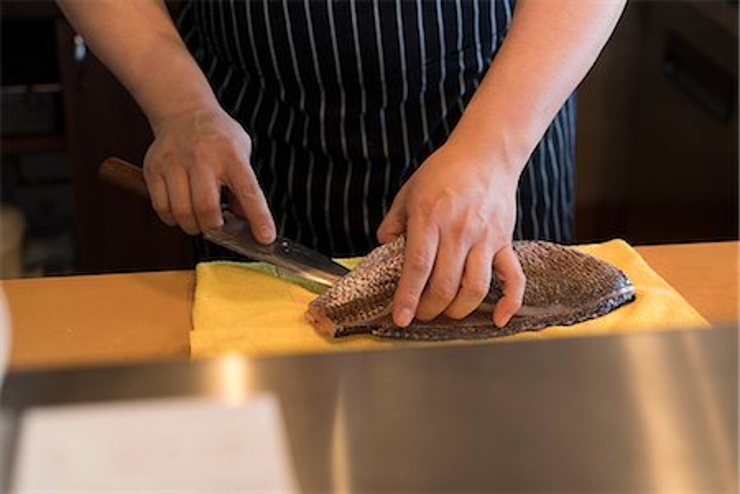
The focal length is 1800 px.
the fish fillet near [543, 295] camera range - 1.590 meters.
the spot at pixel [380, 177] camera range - 1.991 meters.
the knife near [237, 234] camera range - 1.706 meters.
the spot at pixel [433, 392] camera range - 1.076 meters.
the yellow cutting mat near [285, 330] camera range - 1.569 meters.
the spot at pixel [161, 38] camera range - 1.875 meters.
